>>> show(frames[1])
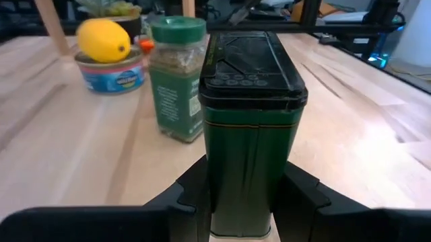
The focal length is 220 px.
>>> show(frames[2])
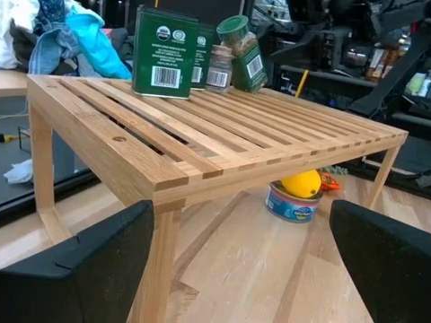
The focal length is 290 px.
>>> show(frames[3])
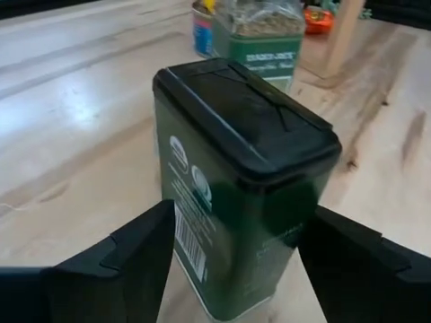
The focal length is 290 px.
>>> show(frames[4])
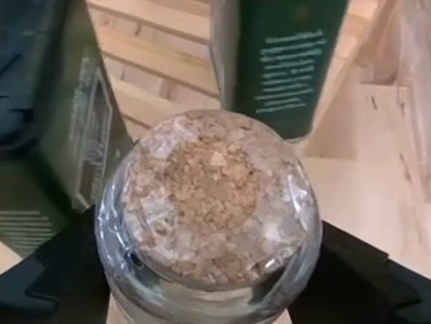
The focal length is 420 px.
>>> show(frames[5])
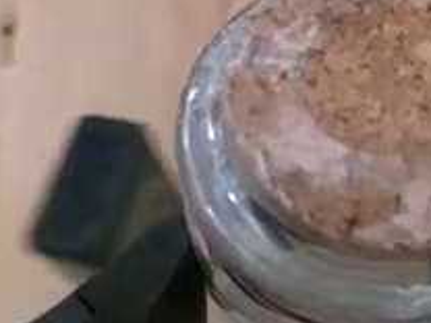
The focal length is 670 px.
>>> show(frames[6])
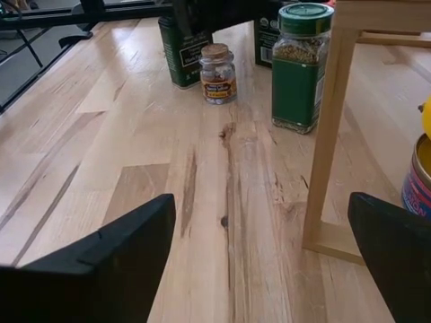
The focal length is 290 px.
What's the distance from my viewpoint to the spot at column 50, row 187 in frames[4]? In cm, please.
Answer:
Approx. 8.2 centimetres.
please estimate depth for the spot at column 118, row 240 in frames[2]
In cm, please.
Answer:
Approx. 7.5 centimetres.
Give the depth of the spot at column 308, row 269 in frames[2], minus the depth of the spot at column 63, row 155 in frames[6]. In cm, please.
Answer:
5.0 centimetres.
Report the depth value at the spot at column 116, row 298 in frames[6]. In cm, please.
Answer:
Approx. 6.8 centimetres.
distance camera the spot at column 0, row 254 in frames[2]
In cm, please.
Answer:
Approx. 28.4 centimetres.
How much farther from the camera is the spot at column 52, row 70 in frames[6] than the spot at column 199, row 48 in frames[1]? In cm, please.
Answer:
29.6 centimetres.
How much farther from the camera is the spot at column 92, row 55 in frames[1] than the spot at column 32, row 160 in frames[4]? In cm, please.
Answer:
18.4 centimetres.
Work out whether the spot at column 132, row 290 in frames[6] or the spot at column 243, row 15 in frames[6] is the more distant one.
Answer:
The spot at column 243, row 15 in frames[6].
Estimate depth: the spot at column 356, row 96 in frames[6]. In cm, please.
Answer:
Approx. 32.1 centimetres.
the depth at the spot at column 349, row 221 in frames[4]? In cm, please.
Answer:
Approx. 33.3 centimetres.
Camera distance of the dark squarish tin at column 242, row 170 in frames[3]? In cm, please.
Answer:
Approx. 6.5 centimetres.
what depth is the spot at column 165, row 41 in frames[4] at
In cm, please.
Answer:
Approx. 20.0 centimetres.
